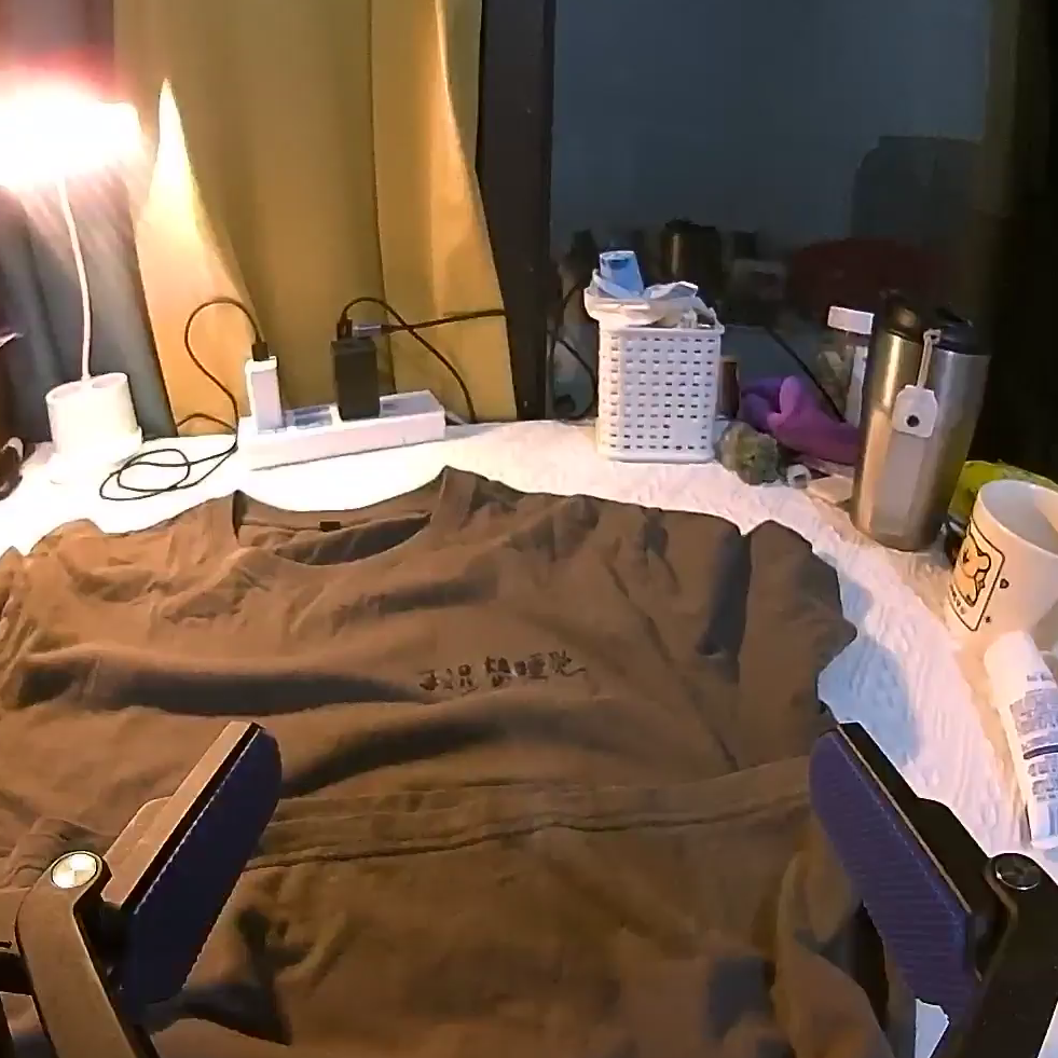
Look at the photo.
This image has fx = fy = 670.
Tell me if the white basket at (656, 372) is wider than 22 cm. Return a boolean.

False

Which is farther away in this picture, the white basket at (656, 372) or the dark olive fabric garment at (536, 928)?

white basket

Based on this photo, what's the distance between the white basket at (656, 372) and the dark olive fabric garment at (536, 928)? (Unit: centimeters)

41.3

